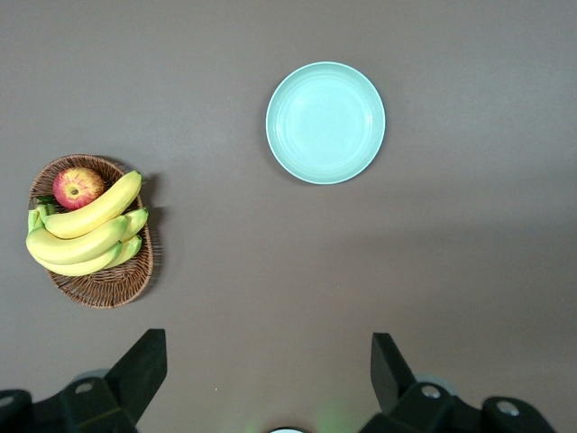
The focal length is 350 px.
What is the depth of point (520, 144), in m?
0.606
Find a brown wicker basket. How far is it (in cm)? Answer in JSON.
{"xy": [111, 288], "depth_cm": 65.0}
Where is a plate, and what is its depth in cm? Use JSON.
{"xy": [325, 112], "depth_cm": 59.6}
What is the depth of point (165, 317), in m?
0.673
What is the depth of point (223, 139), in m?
0.612
